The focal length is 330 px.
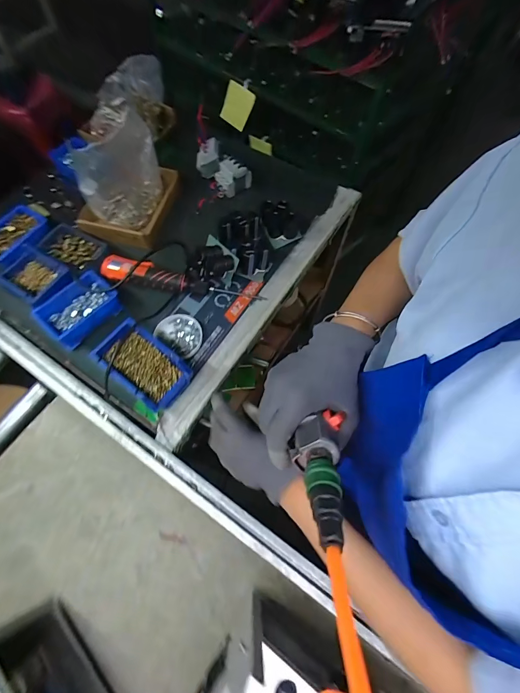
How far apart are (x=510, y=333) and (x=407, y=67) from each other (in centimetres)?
93.8

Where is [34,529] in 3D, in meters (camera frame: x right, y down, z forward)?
(-0.384, 0.308, 0.541)

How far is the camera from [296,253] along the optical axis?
2.537 ft

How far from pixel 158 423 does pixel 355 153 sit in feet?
3.144

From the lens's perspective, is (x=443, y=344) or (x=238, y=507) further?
(x=238, y=507)

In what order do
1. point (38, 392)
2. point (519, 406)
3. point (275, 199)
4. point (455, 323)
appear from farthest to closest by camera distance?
1. point (275, 199)
2. point (38, 392)
3. point (455, 323)
4. point (519, 406)

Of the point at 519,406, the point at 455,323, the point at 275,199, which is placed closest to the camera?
the point at 519,406

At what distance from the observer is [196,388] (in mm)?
625

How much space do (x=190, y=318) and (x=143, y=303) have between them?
5.01 inches

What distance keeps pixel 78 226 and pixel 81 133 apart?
343 millimetres

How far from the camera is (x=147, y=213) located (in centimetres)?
78.8

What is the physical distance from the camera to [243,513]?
0.575m

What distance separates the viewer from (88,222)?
702mm

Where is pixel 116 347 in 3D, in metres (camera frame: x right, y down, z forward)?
(-0.271, 0.000, 0.594)

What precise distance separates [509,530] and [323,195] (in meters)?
1.025

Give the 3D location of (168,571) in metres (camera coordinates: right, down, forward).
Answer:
(-0.150, 0.360, 0.530)

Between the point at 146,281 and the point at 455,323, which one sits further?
the point at 146,281

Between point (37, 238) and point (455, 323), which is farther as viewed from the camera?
point (37, 238)

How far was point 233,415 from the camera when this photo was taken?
0.424 m

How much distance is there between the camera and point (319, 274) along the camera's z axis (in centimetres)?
119.3

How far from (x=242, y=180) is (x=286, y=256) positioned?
9.23 inches

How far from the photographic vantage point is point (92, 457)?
580 mm

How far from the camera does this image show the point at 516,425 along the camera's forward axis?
0.632 ft
